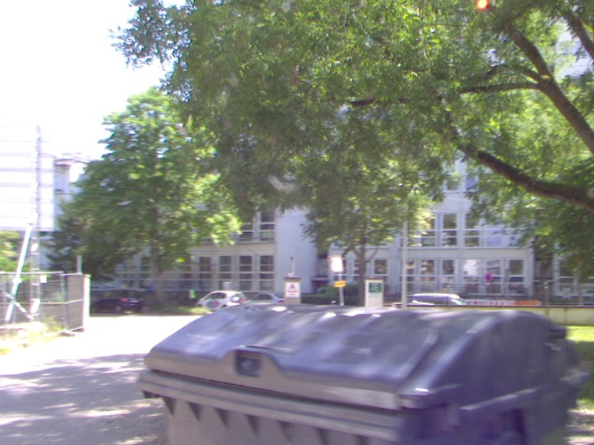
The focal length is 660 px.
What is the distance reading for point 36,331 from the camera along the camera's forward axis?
19239 mm

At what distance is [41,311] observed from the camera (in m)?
19.9

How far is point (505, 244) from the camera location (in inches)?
2068

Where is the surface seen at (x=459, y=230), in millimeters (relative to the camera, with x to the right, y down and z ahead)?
(13581, 647, 54151)

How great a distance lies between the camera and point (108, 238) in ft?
143

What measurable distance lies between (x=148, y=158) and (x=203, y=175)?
31.0 metres

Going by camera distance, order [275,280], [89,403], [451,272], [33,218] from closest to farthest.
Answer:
[89,403] → [33,218] → [275,280] → [451,272]

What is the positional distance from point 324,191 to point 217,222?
26249 millimetres

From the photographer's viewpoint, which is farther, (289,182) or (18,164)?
(18,164)

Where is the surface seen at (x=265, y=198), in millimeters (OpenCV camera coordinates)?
(-550, -397, 11977)

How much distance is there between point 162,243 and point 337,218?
31.9m

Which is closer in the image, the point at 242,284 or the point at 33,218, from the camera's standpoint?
the point at 33,218

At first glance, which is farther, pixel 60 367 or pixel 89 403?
pixel 60 367

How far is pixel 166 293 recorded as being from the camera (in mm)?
53049

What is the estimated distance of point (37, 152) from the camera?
2356 centimetres

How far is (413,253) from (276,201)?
42245 mm

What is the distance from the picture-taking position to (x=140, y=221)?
153ft

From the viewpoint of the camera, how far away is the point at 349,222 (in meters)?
18.7

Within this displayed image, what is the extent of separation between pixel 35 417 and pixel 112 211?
3381 centimetres

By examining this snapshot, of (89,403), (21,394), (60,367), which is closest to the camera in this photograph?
(89,403)

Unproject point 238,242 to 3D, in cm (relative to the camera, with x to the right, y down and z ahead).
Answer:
(-455, 164, 5268)

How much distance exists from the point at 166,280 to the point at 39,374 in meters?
41.0

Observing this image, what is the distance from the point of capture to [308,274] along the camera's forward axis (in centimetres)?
5656
